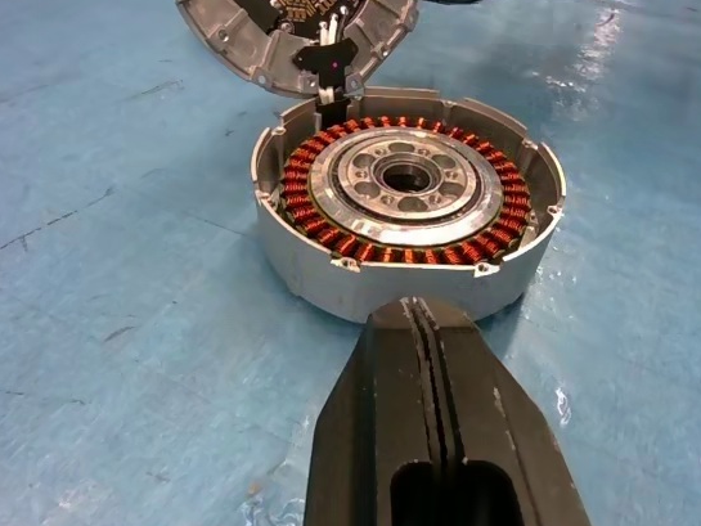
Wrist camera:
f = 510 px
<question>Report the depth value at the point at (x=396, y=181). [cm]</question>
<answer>~16.9 centimeters.</answer>
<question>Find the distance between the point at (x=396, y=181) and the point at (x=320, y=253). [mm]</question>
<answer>~52 millimeters.</answer>
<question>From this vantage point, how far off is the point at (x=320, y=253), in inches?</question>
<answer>~5.1 inches.</answer>
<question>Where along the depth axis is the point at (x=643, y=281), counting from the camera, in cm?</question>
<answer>~17.1 centimeters.</answer>
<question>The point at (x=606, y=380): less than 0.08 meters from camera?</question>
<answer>Nope.</answer>
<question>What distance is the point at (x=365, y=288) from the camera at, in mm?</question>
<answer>~132 millimeters.</answer>
